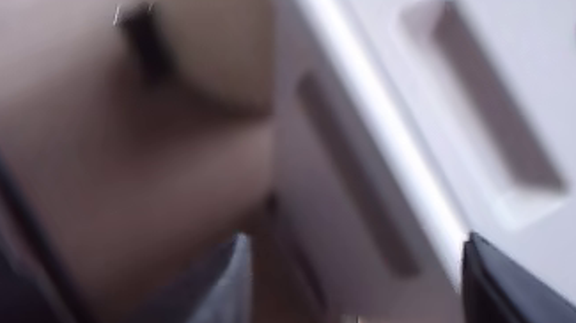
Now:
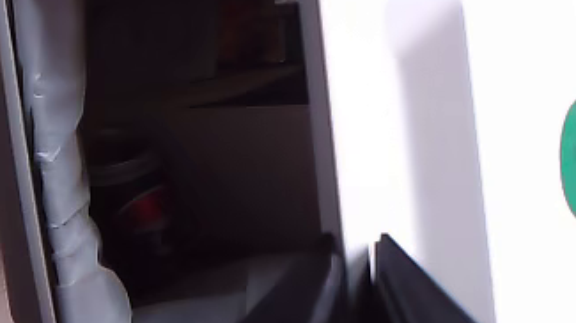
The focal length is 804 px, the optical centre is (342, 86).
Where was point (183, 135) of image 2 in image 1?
hidden
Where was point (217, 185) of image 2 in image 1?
hidden
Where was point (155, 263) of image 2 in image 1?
hidden
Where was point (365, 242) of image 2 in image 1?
moved
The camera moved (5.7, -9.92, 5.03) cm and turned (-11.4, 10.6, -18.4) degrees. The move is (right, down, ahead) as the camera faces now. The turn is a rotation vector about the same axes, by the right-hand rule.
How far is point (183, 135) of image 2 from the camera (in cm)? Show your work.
Same point in image 1: hidden, so can't triangulate
Depth ≈ 52.6 cm
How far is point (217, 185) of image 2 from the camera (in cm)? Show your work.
Same point in image 1: hidden, so can't triangulate
Depth ≈ 53.9 cm
